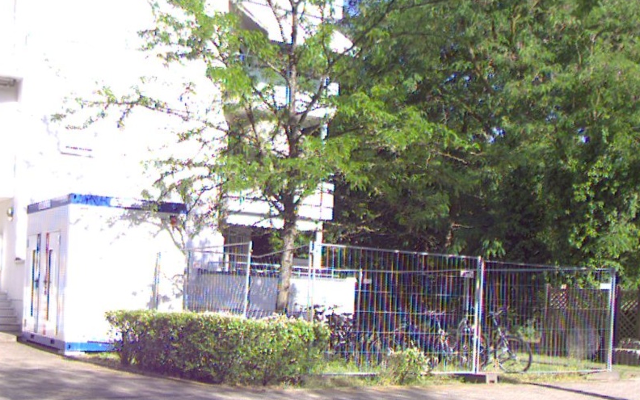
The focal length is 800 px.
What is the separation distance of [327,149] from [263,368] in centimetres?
300

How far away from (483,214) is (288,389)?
17.6 metres

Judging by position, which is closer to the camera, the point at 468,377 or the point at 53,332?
the point at 468,377

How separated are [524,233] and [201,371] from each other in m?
16.5

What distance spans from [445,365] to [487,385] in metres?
1.38

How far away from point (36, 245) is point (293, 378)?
7.18m

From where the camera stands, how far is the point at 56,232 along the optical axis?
48.2 ft

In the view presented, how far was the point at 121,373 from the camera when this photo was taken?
34.5 feet

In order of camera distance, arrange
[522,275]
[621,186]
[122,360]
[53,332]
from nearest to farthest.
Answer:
1. [122,360]
2. [53,332]
3. [621,186]
4. [522,275]

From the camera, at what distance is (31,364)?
10985 millimetres

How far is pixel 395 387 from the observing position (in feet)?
37.1

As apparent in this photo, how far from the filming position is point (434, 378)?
43.9 ft

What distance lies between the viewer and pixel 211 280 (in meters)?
20.6

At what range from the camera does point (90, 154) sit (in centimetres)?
2027

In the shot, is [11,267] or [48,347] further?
[11,267]

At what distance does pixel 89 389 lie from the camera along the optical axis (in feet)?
28.3

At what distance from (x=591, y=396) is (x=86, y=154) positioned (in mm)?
13228

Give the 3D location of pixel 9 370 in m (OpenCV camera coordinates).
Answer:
(-4.11, 2.14, 9.92)

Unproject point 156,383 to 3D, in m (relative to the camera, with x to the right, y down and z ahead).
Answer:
(-2.02, 2.18, 9.64)

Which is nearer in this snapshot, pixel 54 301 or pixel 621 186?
pixel 54 301

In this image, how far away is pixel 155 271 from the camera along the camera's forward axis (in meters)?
15.3

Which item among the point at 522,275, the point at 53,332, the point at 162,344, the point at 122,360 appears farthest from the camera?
the point at 522,275

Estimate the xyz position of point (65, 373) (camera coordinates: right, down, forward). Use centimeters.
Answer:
(-334, 218, 1002)
